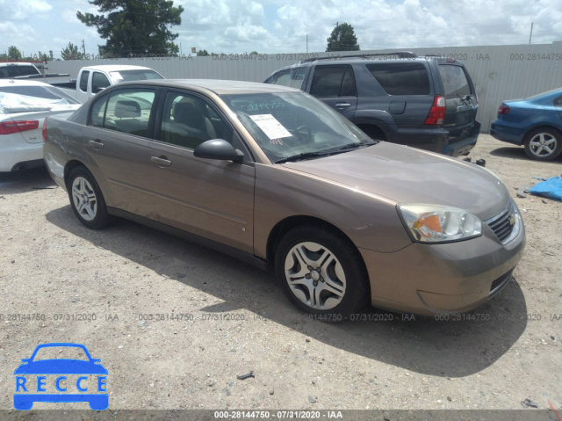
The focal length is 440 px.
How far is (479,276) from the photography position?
2.73m

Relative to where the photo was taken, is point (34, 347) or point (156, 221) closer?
point (34, 347)

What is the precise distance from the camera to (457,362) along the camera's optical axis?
281 centimetres

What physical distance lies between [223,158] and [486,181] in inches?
80.7

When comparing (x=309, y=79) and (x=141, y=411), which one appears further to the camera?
(x=309, y=79)

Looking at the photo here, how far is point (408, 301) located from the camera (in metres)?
2.80

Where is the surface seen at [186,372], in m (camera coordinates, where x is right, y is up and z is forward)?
(-0.58, -0.99, 2.71)

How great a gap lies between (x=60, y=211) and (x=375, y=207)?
449cm

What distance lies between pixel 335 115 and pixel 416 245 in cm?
206

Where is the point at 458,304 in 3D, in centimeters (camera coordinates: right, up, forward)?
(111, -59, 276)

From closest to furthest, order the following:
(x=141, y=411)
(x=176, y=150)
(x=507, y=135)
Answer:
(x=141, y=411) < (x=176, y=150) < (x=507, y=135)

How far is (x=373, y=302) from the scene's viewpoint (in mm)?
2953

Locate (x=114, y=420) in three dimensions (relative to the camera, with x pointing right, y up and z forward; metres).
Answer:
(-0.89, -1.13, 2.37)

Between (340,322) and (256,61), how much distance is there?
1406 centimetres

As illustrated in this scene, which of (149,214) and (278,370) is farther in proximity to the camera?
(149,214)

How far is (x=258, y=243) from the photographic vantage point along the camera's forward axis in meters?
3.42

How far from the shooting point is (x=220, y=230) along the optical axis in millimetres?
3633

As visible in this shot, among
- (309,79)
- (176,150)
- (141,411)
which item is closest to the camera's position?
(141,411)

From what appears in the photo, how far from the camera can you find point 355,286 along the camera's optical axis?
2938mm

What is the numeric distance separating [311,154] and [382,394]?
1.85 meters

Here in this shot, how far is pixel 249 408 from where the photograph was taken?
2432mm

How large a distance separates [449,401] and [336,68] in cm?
568

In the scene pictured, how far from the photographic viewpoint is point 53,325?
319 centimetres
